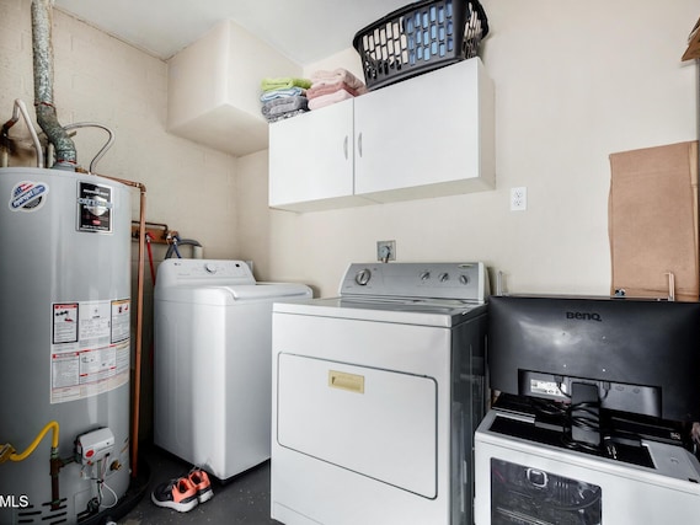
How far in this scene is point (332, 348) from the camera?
1.50 m

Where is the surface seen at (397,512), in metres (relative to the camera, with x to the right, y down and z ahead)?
(0.18, 0.93, 1.34)

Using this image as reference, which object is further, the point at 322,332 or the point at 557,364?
the point at 322,332

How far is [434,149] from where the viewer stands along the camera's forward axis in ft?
5.61

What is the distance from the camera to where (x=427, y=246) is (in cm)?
208

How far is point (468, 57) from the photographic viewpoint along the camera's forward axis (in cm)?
177

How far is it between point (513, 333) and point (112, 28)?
2.83 meters

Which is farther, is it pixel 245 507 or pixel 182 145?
pixel 182 145

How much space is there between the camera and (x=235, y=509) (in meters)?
1.73

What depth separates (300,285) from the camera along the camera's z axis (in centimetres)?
240

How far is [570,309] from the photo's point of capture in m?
1.23

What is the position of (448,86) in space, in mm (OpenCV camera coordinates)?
(451, -812, 1674)

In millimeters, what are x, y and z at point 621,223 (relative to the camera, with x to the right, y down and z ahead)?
(1175, -170, 1605)

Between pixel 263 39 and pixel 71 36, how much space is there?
1.12 metres

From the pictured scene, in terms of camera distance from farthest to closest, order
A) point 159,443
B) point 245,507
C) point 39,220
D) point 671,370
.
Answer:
point 159,443
point 245,507
point 39,220
point 671,370

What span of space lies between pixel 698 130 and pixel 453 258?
1081mm

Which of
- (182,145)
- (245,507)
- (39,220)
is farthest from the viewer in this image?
(182,145)

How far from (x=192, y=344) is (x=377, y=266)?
3.75ft

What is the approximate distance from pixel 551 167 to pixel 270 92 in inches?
65.5

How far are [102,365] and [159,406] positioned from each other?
2.48ft

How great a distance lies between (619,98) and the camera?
163 cm

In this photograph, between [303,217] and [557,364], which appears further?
[303,217]

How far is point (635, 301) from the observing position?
115 cm
